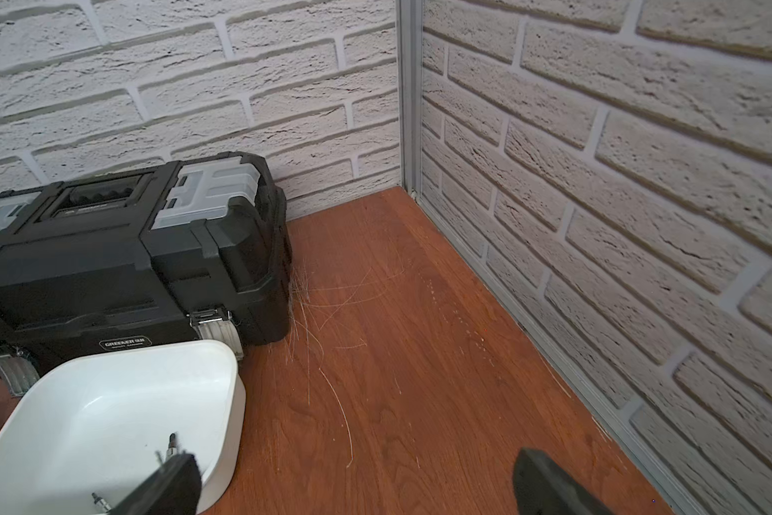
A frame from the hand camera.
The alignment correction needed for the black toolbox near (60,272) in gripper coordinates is 30.7 cm left and 5.7 cm down.
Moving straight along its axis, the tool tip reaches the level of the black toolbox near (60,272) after 24.5 cm.
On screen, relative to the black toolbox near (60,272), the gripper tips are lower.
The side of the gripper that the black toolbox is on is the left.
